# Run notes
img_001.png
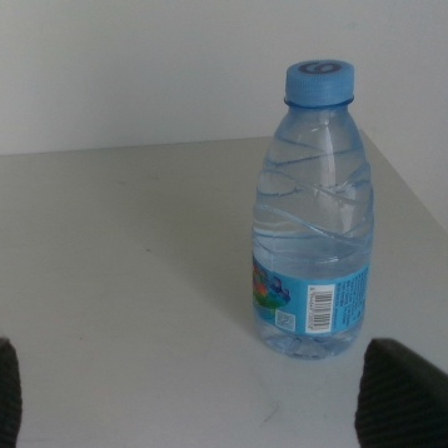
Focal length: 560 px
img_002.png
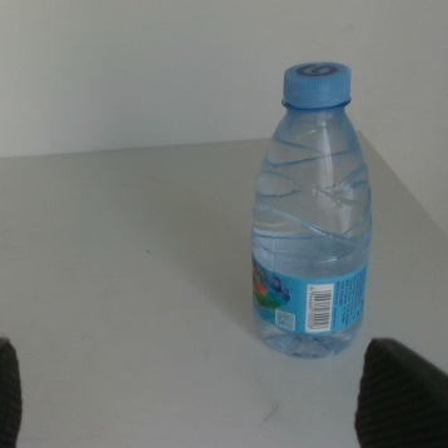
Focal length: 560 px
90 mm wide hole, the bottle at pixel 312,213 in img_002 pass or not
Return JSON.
{"value": true}
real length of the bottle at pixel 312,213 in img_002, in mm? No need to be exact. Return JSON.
{"value_mm": 170}
